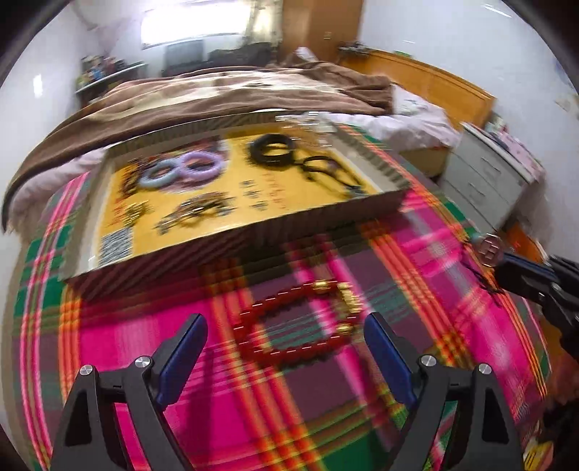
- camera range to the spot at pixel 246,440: 8.9 centimetres
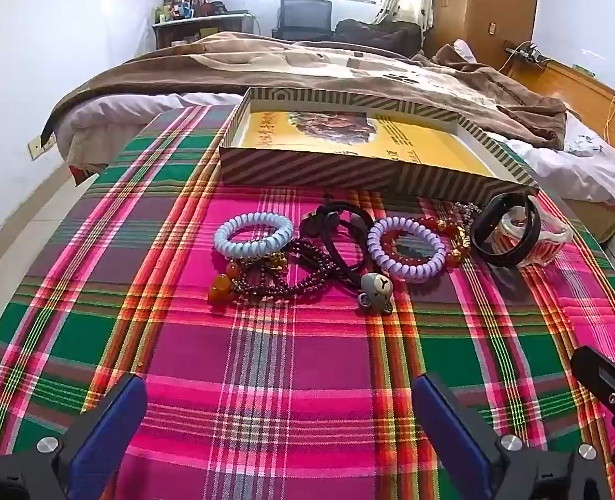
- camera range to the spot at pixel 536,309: 19.0 centimetres
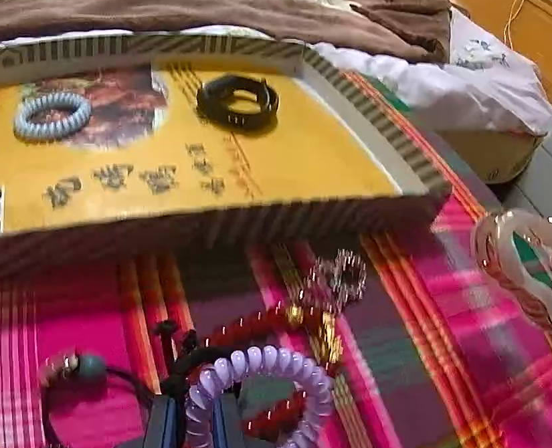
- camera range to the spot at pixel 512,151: 93.8 centimetres
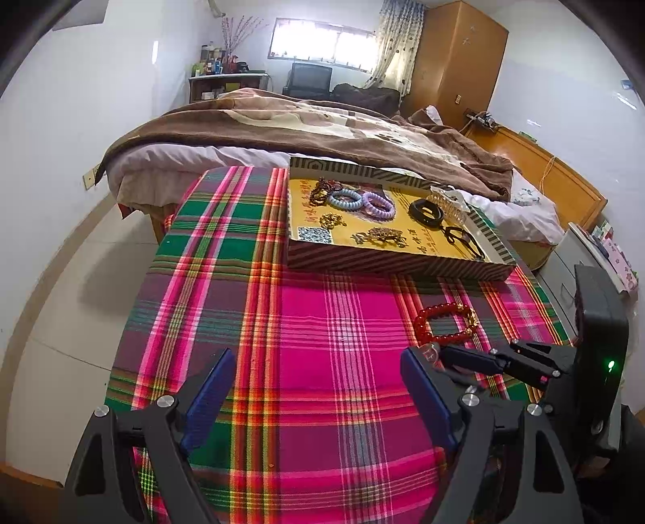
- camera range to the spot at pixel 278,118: 78.5 centimetres
